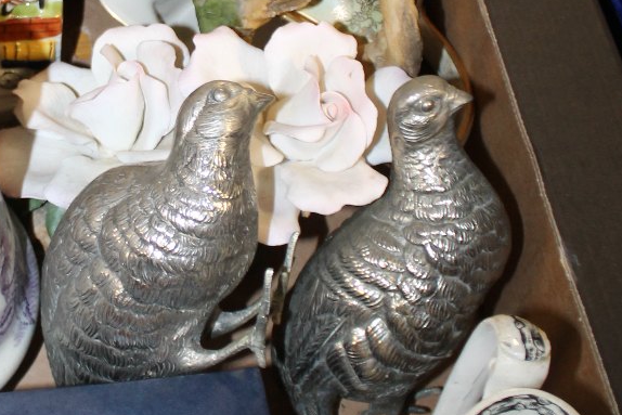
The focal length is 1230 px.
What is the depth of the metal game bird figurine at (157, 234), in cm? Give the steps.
Opposite edges: (199, 87), (199, 372)
Real size: about 15.1 cm
Size in the image = 372 - 87 = 285 px
Distance from the camera = focal length * real size / size in the image = 1230 * 15.1 / 285 = 65.2 cm
